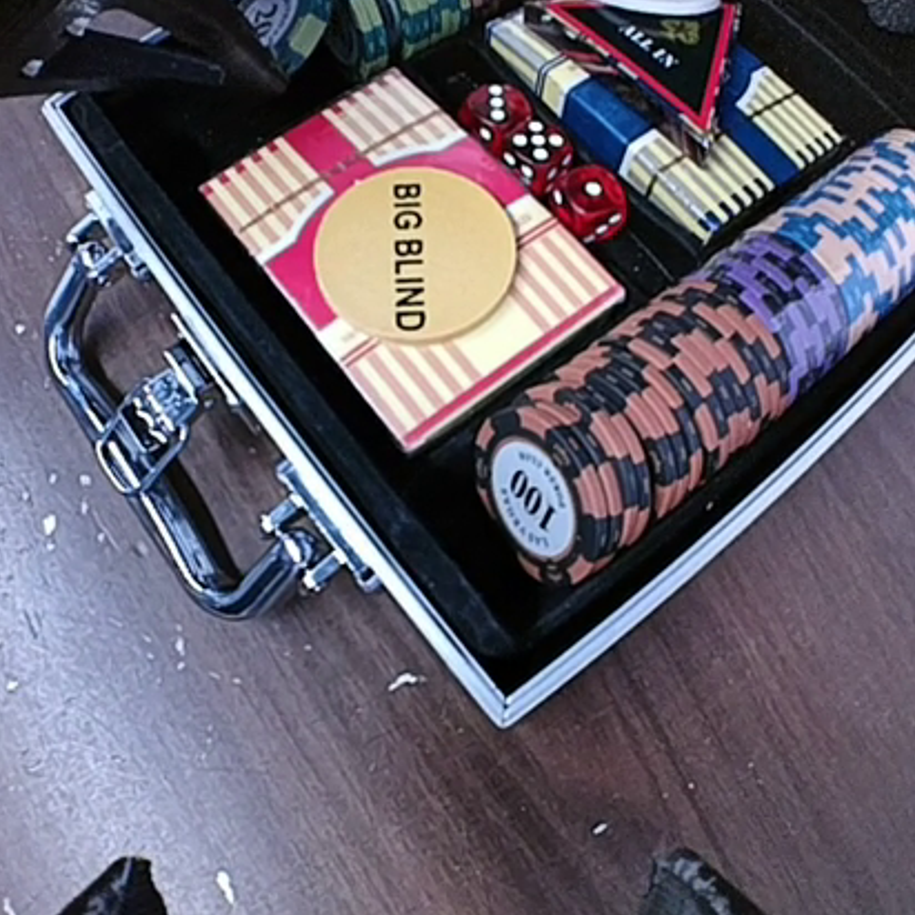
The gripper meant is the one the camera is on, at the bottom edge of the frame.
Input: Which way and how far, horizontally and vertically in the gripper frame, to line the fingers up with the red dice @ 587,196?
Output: 49 mm right, 86 mm up
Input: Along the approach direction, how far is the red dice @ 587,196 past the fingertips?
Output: 137 mm
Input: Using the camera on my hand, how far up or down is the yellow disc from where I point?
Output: 70 mm up
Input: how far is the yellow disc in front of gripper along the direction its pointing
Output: 113 mm
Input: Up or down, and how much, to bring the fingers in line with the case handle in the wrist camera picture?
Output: 32 mm up
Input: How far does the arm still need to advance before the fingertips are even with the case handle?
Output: 101 mm
